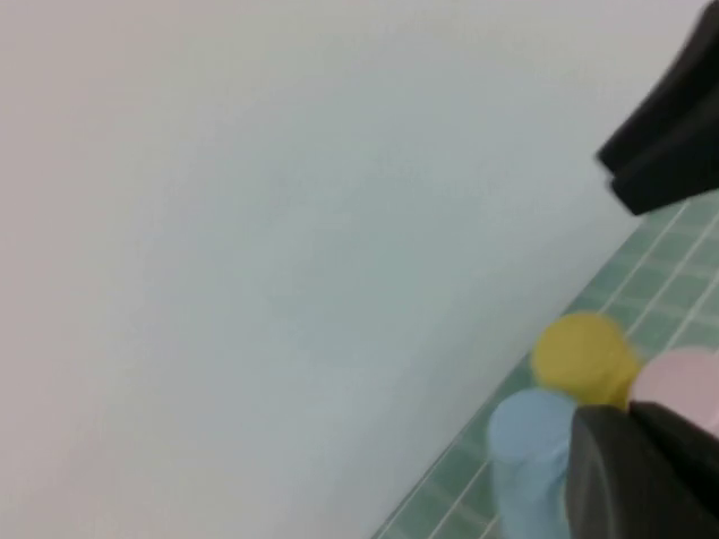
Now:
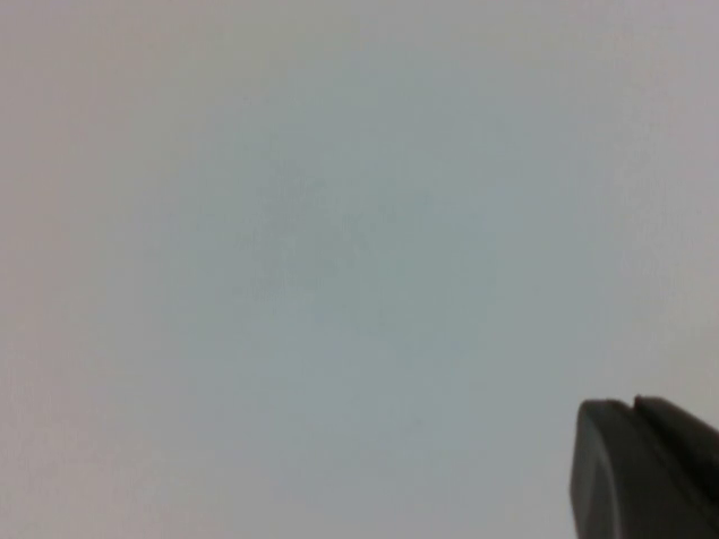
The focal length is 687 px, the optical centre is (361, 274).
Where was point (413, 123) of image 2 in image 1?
out of view
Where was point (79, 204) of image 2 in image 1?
out of view
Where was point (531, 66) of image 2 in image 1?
out of view
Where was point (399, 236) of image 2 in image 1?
out of view
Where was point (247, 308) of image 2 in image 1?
out of view
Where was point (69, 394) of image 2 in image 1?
out of view
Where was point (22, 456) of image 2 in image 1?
out of view
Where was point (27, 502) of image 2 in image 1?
out of view
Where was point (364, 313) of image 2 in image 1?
out of view
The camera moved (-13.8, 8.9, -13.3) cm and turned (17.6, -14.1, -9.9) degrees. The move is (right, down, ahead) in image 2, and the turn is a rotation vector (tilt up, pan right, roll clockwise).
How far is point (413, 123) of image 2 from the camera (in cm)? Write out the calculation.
Match in image 1: out of view, so can't triangulate
Depth by eye ≈ 35.1 cm
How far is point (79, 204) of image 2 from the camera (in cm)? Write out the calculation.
Match in image 1: out of view, so can't triangulate
Depth by eye ≈ 35.5 cm
